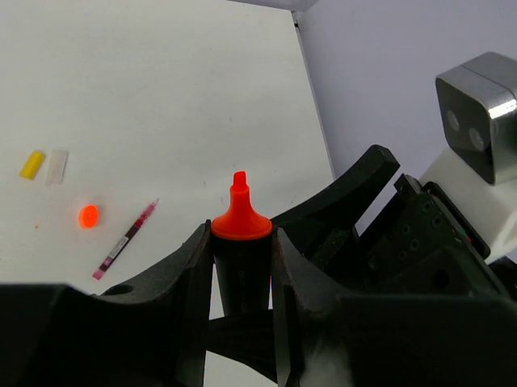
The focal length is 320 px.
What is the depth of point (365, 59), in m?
0.589
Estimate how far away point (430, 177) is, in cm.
15.7
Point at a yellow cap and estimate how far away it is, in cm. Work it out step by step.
Pixel: (35, 160)
Opposite edges: (25, 178), (40, 152)
Apparent size = sqrt((40 - 25)^2 + (178 - 152)^2) = 30 px
Actual size ≈ 3.2 cm
Depth = focal length * actual size / apparent size = 320 * 3.2 / 30 = 34.1 cm
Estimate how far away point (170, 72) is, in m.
0.462
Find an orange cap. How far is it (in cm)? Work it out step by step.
Pixel: (89, 215)
Opposite edges: (88, 205), (88, 227)
Apparent size = 227 - 205 = 22 px
Actual size ≈ 2.5 cm
Depth = focal length * actual size / apparent size = 320 * 2.5 / 22 = 36.4 cm
